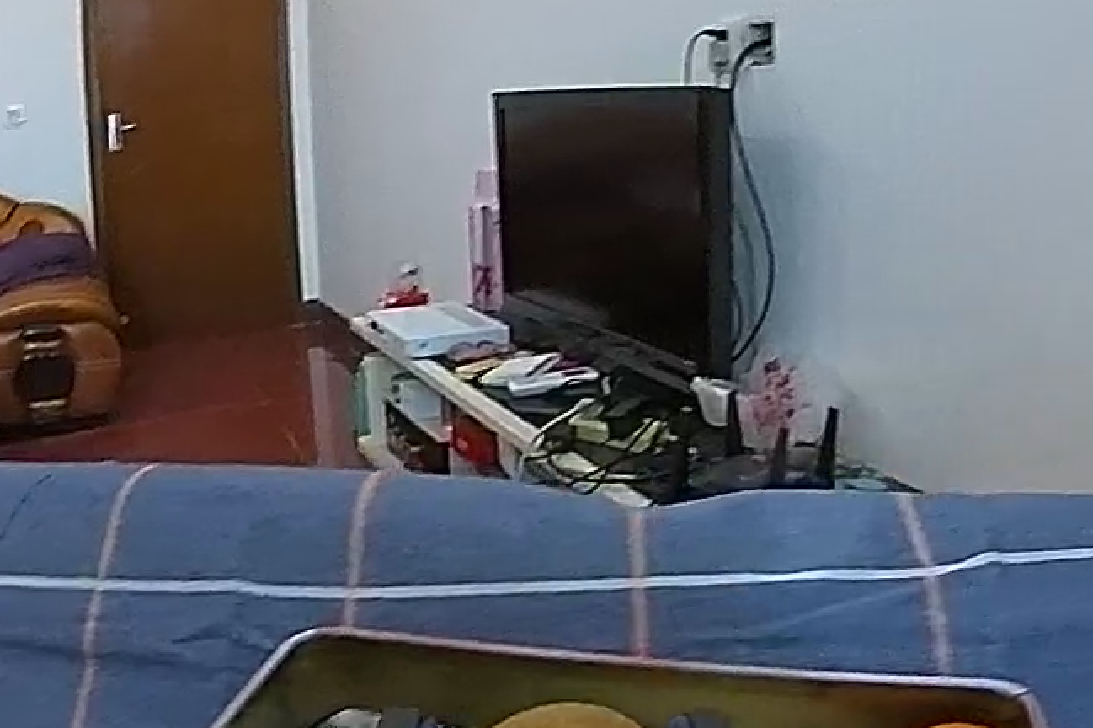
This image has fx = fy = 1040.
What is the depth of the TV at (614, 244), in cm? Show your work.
Actual span ≈ 47.4 cm
Edges: (612, 89), (617, 358)
Apparent span = √((617 − 612)² + (358 − 89)²) = 269 px
Distance from the camera = focal length × actual span ÷ apparent span = 1040 × 47.4 ÷ 269 = 183.3 cm
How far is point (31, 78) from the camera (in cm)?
368.3
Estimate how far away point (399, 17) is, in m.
3.061
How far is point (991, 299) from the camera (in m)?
1.239
